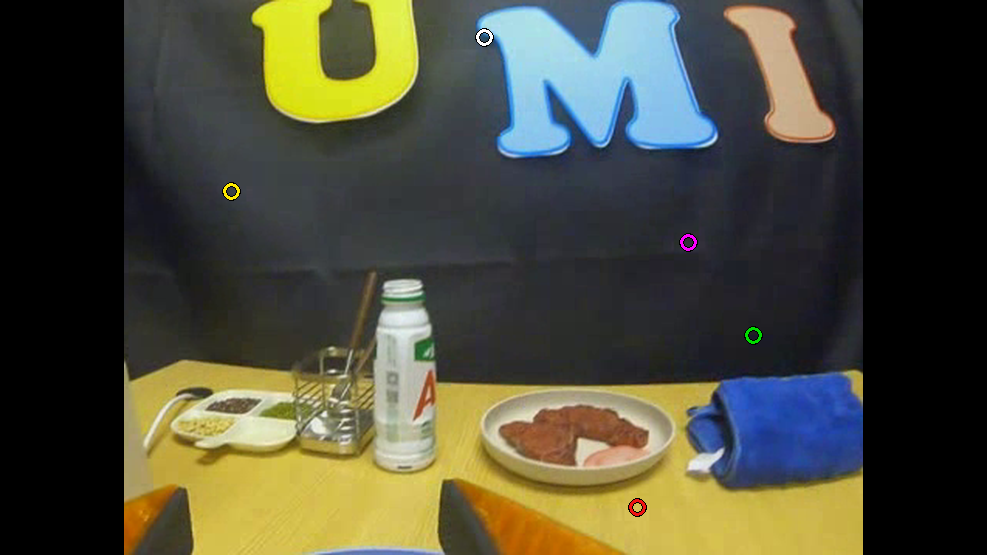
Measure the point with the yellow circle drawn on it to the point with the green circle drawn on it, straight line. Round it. 95 centimetres
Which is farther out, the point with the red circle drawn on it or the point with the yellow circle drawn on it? The point with the yellow circle drawn on it
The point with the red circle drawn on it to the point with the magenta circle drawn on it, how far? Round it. 50 centimetres
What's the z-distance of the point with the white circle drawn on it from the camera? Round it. 77 centimetres
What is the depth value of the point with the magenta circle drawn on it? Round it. 77 centimetres
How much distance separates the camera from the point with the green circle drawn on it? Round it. 77 centimetres
